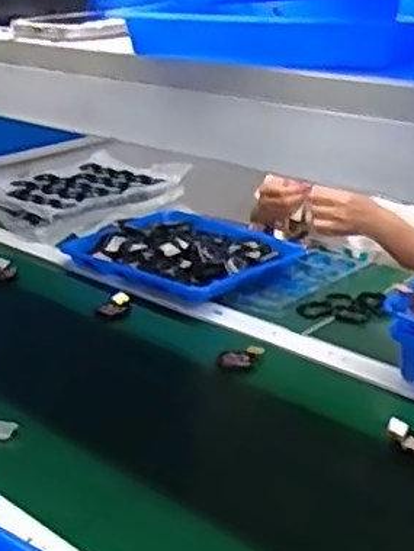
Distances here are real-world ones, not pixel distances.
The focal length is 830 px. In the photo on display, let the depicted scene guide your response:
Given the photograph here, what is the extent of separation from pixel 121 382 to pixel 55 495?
194 millimetres

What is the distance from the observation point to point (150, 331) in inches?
42.28

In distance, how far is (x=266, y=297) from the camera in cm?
113.3

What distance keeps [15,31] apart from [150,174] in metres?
1.013

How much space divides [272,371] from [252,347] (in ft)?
0.153

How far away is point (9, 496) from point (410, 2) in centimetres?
63.3

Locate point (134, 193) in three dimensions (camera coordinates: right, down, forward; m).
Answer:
(-0.124, -0.142, 1.443)

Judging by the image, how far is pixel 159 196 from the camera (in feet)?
4.808

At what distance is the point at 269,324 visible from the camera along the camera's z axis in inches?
42.32

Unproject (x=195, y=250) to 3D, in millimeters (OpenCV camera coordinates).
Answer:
(-16, -36, 1182)

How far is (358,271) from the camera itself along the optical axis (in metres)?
1.208

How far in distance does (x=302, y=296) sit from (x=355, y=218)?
7.18 inches

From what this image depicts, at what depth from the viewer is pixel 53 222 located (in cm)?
136.1

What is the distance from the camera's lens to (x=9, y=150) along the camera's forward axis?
71.00 inches

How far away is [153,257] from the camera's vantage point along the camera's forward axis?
119.1 centimetres

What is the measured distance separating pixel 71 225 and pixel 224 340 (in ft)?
1.469

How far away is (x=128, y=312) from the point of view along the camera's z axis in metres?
1.121

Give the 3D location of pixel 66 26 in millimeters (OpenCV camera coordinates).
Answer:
(-90, -160, 536)
